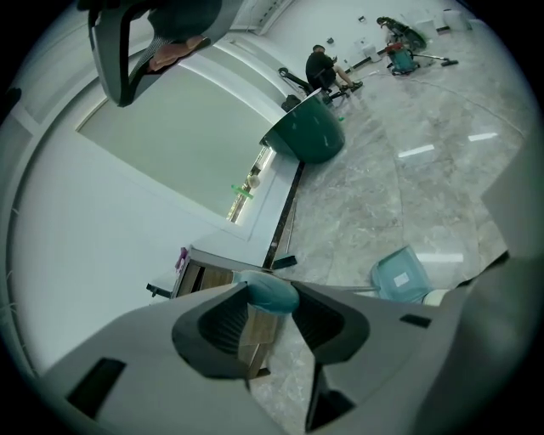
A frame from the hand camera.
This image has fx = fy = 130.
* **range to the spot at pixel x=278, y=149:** 119 centimeters
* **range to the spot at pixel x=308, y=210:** 120 centimeters
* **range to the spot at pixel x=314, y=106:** 80 centimeters
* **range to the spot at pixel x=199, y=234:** 92 centimeters
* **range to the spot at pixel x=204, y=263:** 52 centimeters
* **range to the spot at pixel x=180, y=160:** 95 centimeters
